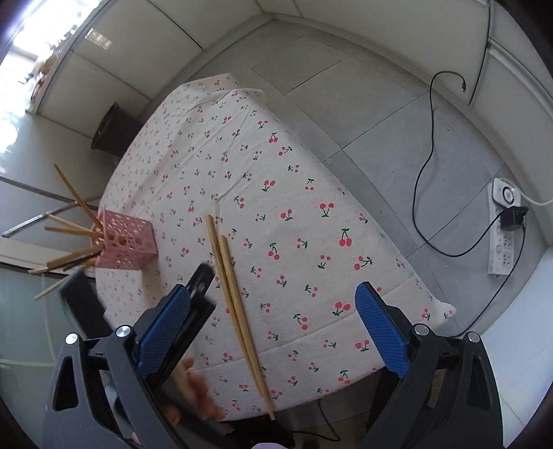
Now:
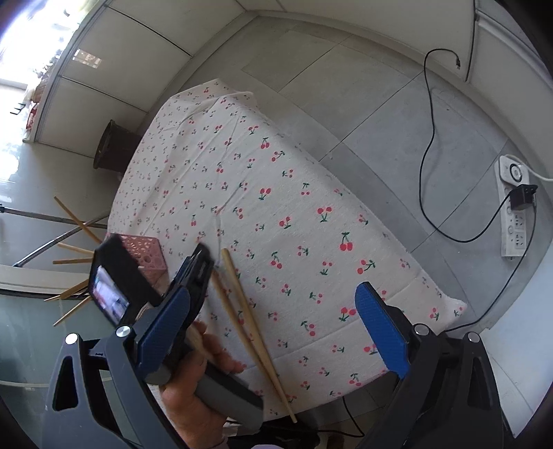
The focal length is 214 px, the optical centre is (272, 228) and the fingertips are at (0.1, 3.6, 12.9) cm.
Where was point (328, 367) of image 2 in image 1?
[318, 363]
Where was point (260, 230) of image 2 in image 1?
[261, 220]
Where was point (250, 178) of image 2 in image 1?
[255, 169]
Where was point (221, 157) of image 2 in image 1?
[227, 147]
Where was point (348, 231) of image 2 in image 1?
[348, 228]
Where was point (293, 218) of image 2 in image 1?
[295, 211]
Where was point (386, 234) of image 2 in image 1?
[383, 235]
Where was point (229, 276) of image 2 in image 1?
[223, 264]
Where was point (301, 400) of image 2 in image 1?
[287, 397]
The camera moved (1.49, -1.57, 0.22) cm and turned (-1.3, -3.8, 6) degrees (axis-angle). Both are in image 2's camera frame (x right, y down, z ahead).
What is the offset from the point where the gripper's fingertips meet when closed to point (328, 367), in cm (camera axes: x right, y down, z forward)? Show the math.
In image 1: (318, 363)
Lens distortion: large, but it mostly cancels out here
Corrected for the turn = (318, 363) rotated by (1.3, 3.8, -6) degrees = (346, 352)
Disparity in x = 346 - 328 = 18 px
Pixels from centre = 346 - 272 = 74 px
Depth = (focal length × move right - pixels from centre × move ahead) / disparity = (214 × 1.49 - 74 × 0.22) / 18 = (318.86 - 16.28) / 18 = 302.58 / 18 = 16.8 cm
Right of the camera ≈ 5.4 cm
Down from the camera ≈ 13.4 cm
From the fingertips = (right, down, depth) - fingertips = (5.4, 13.4, 16.8) - (0.1, 3.6, 12.9) = (5.3, 9.8, 3.9) cm
Between the fingers? no
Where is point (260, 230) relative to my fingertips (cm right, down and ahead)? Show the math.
In image 1: (261, 220)
Lens distortion: small
Corrected for the turn = (261, 220) rotated by (1.3, 3.8, -6) degrees = (274, 216)
Disparity in x = 274 - 260 = 14 px
Pixels from centre = 274 - 272 = 2 px
Depth = (focal length × move right - pixels from centre × move ahead) / disparity = (214 × 1.49 - 2 × 0.22) / 14 = (318.86 - 0.44) / 14 = 318.42 / 14 = 22.7 cm
Right of the camera = (x - centre x) × depth / focal length = (260 - 272) × 22.7 / 214 = -1.3 cm
Down from the camera = (y - centre y) × depth / focal length = (230 - 228) × 22.7 / 214 = 0.2 cm
From the fingertips = (right, down, depth) - fingertips = (-1.3, 0.2, 22.7) - (0.1, 3.6, 12.9) = (-1.4, -3.4, 9.8) cm
Between the fingers? no
